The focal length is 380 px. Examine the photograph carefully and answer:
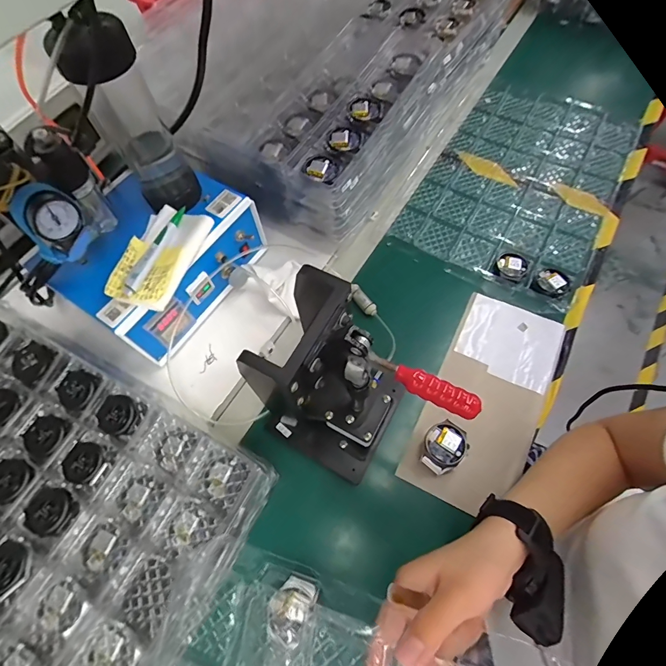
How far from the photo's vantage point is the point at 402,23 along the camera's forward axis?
2.266ft

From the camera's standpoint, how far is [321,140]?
0.494 metres

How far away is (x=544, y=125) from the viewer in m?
0.678

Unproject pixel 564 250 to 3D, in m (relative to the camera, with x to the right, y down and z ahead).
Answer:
(0.343, -0.123, 0.562)

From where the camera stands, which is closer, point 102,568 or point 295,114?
point 102,568

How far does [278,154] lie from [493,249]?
1.111 feet

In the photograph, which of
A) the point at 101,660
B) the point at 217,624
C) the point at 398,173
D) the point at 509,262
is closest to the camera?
the point at 217,624

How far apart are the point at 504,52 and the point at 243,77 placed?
0.615 metres

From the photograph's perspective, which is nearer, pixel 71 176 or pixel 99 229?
pixel 71 176

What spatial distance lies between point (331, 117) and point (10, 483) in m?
0.579

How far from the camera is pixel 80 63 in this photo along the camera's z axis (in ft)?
1.013

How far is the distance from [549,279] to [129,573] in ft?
2.009

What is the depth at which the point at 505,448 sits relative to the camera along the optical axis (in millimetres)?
461

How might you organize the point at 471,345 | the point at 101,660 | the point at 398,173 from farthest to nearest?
the point at 398,173 > the point at 471,345 > the point at 101,660

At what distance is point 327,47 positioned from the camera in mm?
562

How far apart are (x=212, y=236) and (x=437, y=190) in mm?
374

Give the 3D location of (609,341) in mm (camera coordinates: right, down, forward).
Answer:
(935, 30, 1283)

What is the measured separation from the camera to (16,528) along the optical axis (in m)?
0.394

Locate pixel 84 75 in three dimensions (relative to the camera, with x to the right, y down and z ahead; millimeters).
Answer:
(-206, -213, 314)

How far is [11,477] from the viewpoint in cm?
40.9

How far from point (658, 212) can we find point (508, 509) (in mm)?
1730

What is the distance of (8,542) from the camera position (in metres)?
0.381

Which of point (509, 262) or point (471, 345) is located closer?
point (471, 345)
